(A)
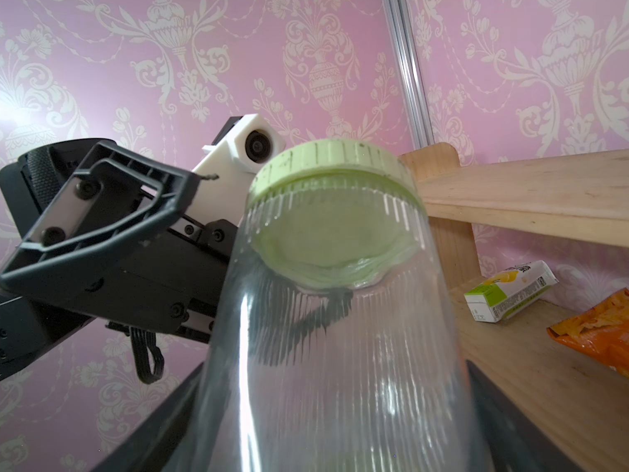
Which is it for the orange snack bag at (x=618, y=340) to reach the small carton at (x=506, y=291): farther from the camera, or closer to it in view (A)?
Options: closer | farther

farther

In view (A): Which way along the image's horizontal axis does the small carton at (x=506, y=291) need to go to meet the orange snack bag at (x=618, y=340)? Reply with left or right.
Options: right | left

right

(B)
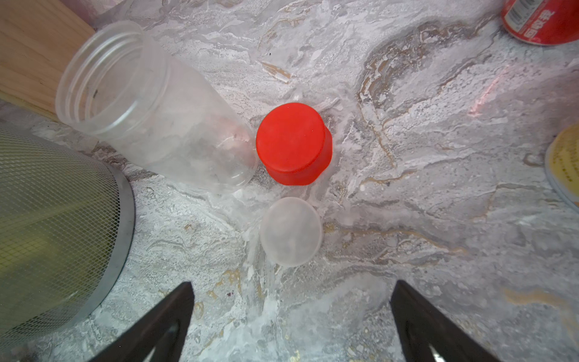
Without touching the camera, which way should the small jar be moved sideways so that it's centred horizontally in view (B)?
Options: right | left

right

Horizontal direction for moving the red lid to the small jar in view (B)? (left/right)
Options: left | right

left

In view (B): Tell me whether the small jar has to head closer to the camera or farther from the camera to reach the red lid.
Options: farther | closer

farther

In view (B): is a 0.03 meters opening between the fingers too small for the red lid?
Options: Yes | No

Yes

